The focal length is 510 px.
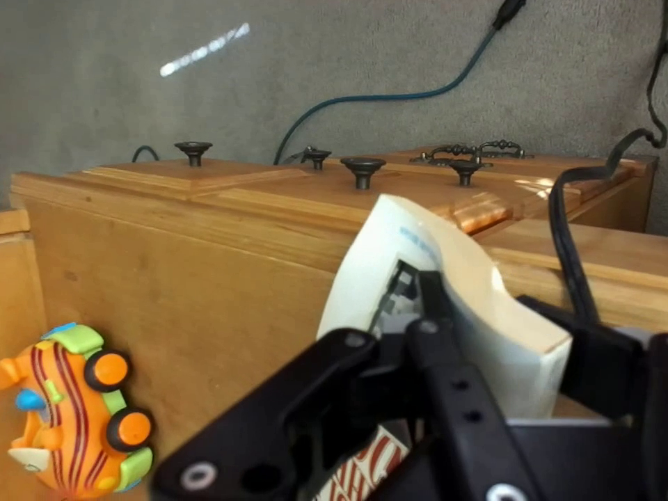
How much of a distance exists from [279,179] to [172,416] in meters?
0.187

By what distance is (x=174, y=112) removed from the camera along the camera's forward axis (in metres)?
1.608

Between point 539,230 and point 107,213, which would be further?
point 107,213

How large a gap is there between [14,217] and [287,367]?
15.83 inches

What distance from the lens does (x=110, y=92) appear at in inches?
71.88

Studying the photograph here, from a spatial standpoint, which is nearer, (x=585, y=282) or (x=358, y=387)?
(x=358, y=387)

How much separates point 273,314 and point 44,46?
2.241m

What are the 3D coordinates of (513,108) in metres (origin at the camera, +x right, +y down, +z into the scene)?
(0.325, -0.257, 0.904)

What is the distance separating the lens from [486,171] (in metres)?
0.552

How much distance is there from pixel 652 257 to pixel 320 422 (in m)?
0.183

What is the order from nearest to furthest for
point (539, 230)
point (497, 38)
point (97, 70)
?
1. point (539, 230)
2. point (497, 38)
3. point (97, 70)

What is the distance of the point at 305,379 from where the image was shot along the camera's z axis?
4.16 inches

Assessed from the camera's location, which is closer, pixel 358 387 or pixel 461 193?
pixel 358 387

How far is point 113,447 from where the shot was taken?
354 mm

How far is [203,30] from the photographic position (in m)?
1.436

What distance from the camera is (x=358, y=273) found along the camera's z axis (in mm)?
191

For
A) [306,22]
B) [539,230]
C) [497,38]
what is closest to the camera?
[539,230]

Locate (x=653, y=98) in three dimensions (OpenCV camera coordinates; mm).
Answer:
(496, -237, 758)

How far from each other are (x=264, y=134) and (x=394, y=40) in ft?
1.505

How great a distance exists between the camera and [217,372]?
0.307 metres

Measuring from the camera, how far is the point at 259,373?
0.281m

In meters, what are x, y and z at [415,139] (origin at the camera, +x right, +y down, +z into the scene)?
(0.170, -0.232, 1.056)

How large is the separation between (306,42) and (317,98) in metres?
0.130
